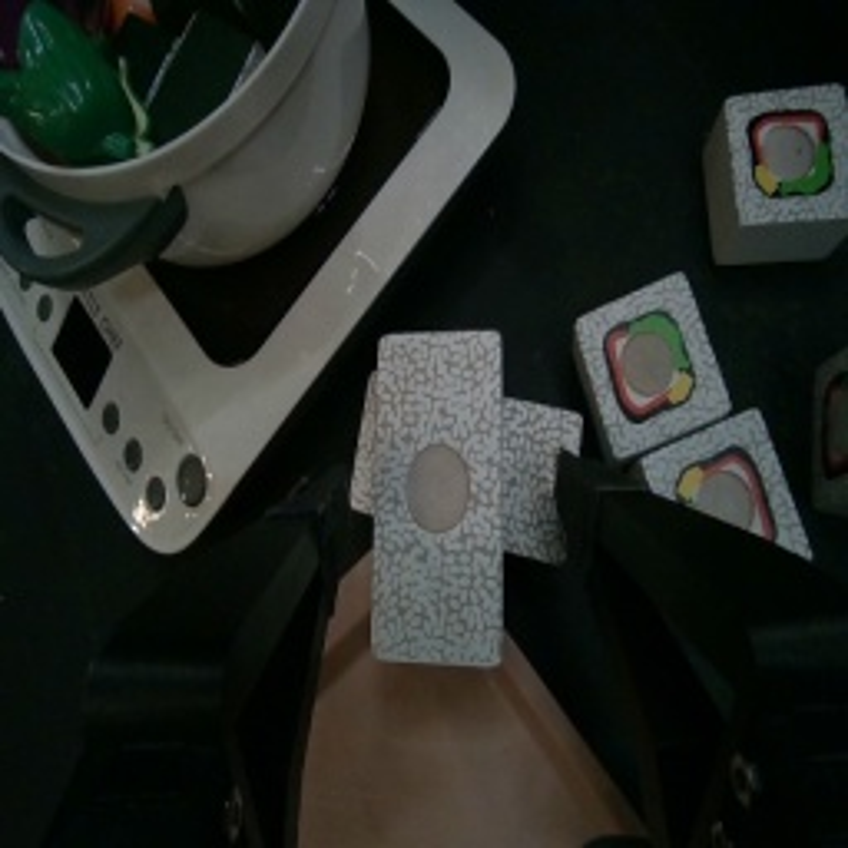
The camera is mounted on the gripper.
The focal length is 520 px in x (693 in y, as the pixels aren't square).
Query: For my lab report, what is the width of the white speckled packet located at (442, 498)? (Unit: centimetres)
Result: 3.7 cm
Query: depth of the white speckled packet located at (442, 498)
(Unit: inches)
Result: 6.1 in
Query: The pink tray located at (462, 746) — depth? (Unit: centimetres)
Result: 16.8 cm
